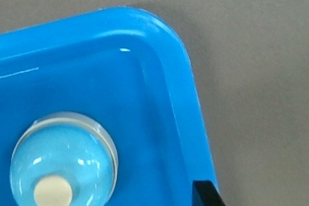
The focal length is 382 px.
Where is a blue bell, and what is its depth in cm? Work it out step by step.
Location: (62, 172)
Opposite edges: (10, 170), (117, 170)
Span in the image = 117 − 10 = 107 px
Real span ≈ 6.0 cm
Depth = focal length × real span / span in the image = 382 × 6.0 / 107 = 21.4 cm
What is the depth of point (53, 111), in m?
0.23
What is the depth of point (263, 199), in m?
0.23
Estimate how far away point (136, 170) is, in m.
0.23
